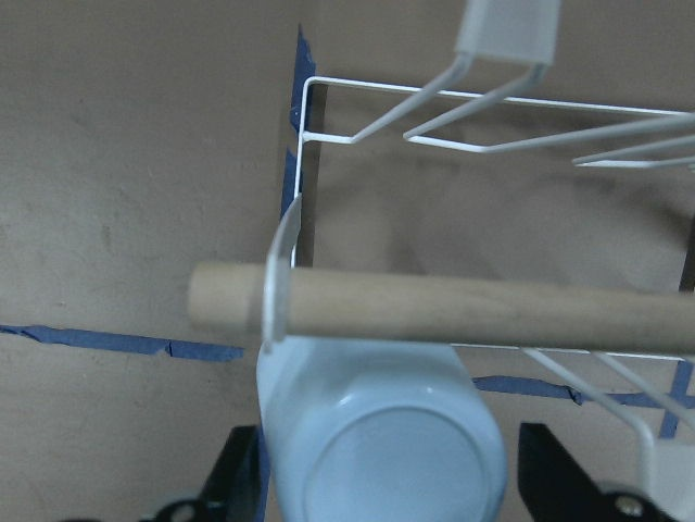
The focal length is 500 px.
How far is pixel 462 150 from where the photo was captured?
261 mm

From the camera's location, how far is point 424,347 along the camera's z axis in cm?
13.3

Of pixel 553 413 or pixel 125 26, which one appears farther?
pixel 553 413

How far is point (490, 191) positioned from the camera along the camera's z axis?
26.6 centimetres

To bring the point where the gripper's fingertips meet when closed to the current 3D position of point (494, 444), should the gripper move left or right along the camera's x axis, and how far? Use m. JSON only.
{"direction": "right", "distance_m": 0.023}

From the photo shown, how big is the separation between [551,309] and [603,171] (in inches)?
8.02

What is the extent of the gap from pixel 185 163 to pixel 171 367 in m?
0.11

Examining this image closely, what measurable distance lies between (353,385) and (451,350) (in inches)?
1.59

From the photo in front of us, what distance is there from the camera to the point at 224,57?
0.25 metres

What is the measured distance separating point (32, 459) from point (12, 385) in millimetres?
46

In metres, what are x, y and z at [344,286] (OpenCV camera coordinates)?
(-0.002, 0.005, 0.094)

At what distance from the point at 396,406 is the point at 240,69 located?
7.73 inches

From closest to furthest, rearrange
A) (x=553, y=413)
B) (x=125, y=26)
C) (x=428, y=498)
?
(x=428, y=498) < (x=125, y=26) < (x=553, y=413)

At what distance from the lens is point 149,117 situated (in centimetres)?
25.1

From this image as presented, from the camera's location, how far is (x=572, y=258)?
27.6 centimetres

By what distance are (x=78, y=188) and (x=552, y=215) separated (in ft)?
0.81

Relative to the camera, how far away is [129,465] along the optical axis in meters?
0.29

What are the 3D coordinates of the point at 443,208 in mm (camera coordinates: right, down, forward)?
(48, -26, 267)

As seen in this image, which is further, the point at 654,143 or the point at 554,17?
the point at 654,143

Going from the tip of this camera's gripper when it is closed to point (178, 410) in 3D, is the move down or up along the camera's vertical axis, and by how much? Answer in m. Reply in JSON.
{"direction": "down", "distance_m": 0.026}

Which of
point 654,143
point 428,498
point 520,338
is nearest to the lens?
point 520,338

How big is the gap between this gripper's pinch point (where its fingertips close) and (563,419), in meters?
0.18

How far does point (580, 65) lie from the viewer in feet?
0.84

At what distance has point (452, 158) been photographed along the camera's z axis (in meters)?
0.26

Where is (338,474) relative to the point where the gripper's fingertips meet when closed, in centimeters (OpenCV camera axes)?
(-1.4, -1.0, -4.4)

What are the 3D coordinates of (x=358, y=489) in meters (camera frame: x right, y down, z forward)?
(0.001, 0.054, 0.117)

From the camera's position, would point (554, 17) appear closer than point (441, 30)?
Yes
